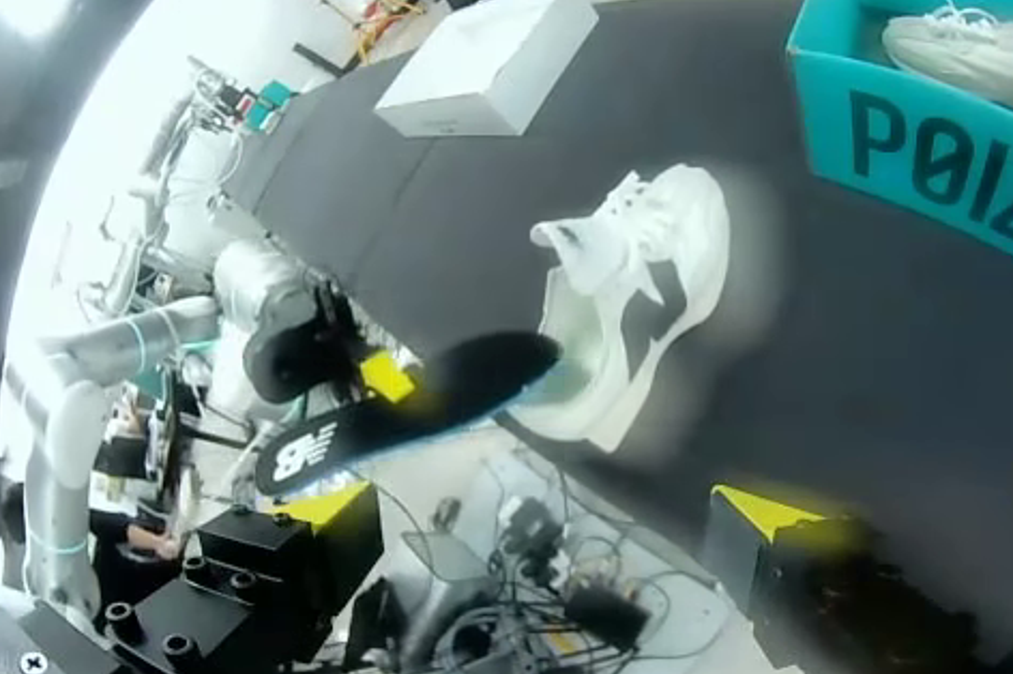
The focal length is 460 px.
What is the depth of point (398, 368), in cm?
33.0
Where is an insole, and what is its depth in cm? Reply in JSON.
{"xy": [415, 400], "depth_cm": 31.7}
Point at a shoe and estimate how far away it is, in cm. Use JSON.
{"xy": [632, 292], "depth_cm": 35.5}
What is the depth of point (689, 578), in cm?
88.8
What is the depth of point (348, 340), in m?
0.36
